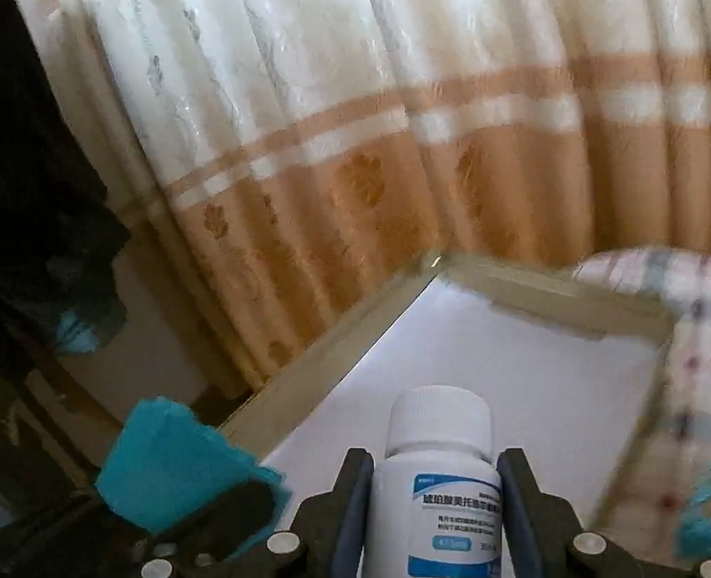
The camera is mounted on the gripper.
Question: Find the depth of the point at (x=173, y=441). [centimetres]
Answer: 12.4 cm

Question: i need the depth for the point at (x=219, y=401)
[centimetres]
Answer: 141.2 cm

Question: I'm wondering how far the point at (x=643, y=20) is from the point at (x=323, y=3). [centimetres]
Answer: 38.8 cm

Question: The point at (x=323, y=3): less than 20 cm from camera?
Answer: No

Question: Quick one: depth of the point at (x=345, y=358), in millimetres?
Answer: 301 mm

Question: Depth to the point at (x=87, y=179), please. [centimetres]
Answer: 76.2 cm

